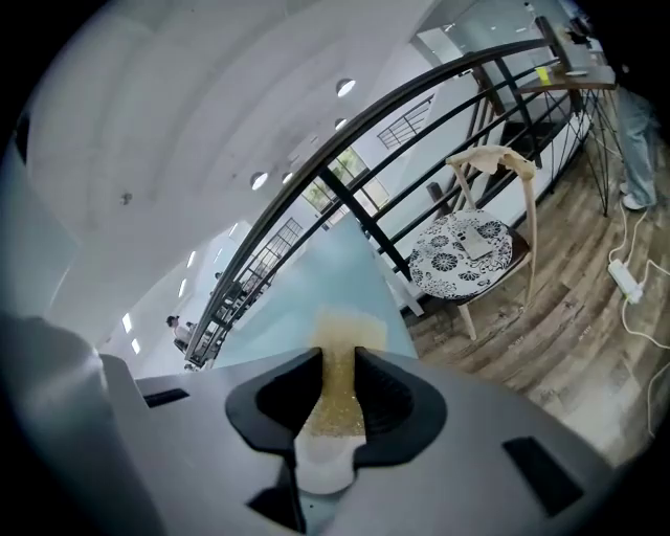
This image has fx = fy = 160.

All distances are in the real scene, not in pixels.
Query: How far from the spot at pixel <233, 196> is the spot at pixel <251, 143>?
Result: 1.53 meters
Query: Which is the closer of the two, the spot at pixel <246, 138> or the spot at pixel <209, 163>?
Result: the spot at pixel <209, 163>
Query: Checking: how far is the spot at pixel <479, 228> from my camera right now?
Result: 0.48 meters
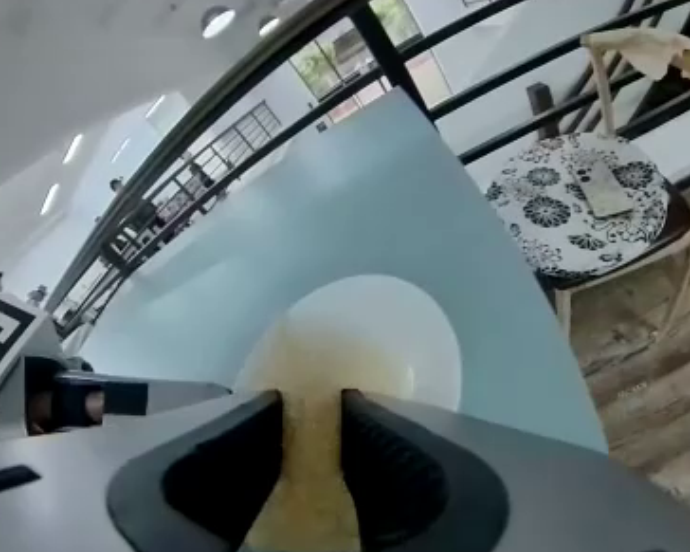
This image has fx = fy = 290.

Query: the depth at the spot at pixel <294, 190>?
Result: 0.48 meters
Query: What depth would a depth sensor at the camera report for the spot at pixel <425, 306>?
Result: 0.17 meters
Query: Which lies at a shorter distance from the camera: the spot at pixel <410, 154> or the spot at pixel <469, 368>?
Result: the spot at pixel <469, 368>
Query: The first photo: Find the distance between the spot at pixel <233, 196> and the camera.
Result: 3.79 meters
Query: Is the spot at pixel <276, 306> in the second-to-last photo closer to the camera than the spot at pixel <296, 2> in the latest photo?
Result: yep
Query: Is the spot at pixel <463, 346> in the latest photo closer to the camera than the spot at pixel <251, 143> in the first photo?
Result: yep
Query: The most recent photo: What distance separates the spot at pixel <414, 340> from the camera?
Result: 0.16 meters
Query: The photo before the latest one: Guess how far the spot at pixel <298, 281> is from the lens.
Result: 0.54 meters
